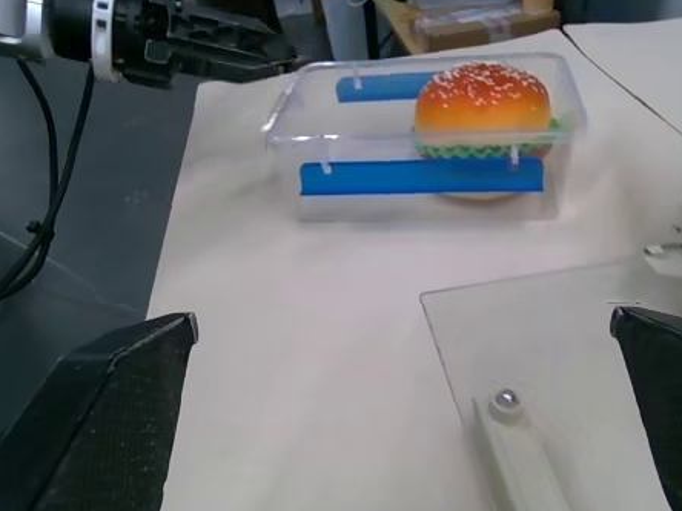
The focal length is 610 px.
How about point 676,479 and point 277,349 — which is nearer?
point 676,479

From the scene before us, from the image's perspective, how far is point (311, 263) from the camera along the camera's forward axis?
37.9 cm

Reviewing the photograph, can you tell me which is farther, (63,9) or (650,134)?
(650,134)

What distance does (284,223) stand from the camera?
41.7cm

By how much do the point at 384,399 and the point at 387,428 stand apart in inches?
0.67

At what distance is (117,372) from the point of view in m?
0.074

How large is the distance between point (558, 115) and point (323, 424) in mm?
254

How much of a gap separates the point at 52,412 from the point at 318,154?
315 millimetres

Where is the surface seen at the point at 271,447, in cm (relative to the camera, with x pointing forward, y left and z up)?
(27.0, 3.1, -8.5)

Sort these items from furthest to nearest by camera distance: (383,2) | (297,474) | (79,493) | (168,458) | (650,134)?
(383,2) > (650,134) > (297,474) > (168,458) > (79,493)

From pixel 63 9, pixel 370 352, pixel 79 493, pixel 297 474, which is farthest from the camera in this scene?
pixel 63 9

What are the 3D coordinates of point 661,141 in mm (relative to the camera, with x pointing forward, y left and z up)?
(438, -237, 85)

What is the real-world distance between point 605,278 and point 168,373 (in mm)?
293

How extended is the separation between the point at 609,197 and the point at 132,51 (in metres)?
0.310

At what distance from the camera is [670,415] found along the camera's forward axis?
82mm

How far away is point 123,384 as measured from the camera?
0.075 m

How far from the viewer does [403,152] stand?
1.197ft

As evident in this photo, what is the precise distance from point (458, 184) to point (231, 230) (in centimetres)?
15.6

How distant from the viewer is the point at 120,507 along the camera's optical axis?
0.237 ft

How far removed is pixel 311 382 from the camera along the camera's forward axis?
0.297 meters

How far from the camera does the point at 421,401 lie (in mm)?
277

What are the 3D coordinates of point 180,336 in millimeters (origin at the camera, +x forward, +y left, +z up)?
(94, 24, -12)

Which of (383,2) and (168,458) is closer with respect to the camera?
(168,458)
